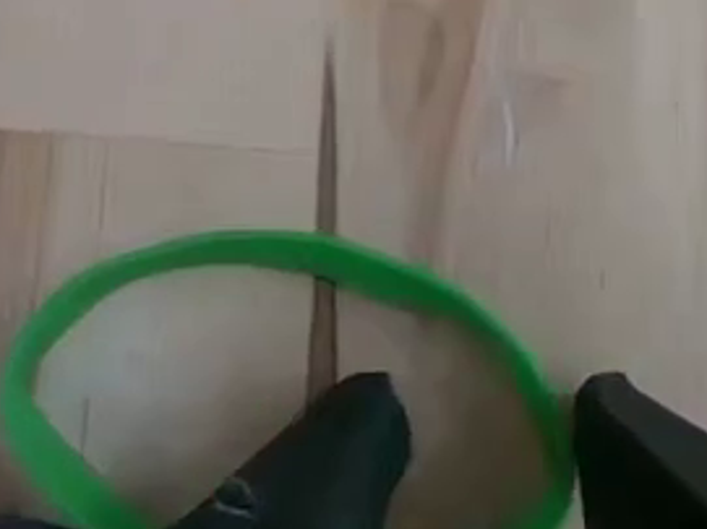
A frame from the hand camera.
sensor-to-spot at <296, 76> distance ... 10.6cm
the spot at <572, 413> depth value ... 10.4cm
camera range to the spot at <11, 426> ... 9.7cm
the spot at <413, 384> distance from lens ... 10.3cm
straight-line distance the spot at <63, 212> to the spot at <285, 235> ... 2.6cm
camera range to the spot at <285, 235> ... 10.2cm
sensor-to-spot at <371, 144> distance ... 10.6cm
